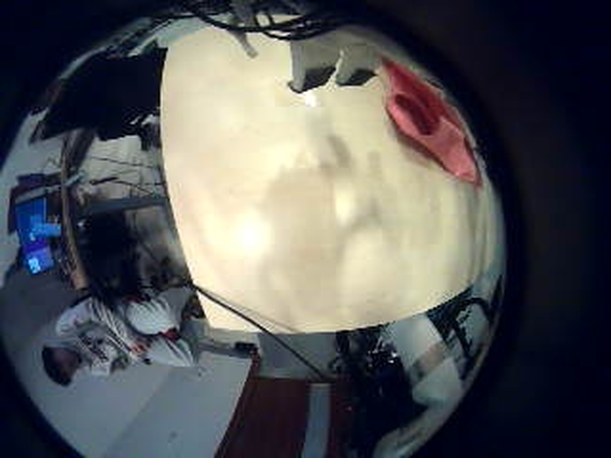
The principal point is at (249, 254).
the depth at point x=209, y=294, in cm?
24.1 cm
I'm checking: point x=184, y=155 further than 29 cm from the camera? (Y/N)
N
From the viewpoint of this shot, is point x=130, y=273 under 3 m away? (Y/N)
Y
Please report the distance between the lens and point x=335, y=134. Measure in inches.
4.6 in
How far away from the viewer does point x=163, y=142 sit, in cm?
17.1 cm
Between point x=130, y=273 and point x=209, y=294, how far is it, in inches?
78.0 in
